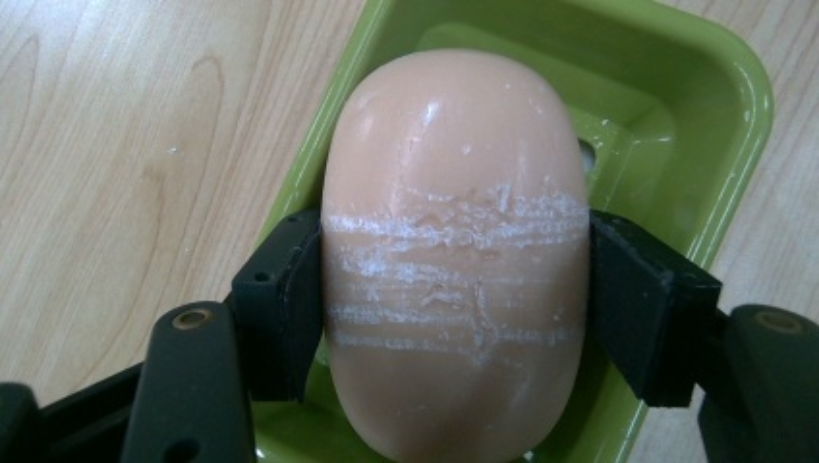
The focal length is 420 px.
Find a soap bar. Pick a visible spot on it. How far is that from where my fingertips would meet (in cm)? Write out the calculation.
Where the fingertips would meet: pixel (447, 239), depth ≈ 11.2 cm
Soap bar: pixel (456, 207), depth ≈ 7.7 cm
Forward = object depth - fingertip depth = 7.7 - 11.2 = -3.5 cm
Right of the fingertips ≈ -0.1 cm
Down from the fingertips ≈ -0.6 cm
Distance = √(forward² + right² + down²) = √((-3.5)² + (-0.1)² + (-0.6)²) = 3.6 cm
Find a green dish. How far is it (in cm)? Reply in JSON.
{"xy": [657, 80], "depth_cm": 10.5}
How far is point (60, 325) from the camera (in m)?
0.140
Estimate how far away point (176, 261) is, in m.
0.137
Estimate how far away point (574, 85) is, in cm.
11.9
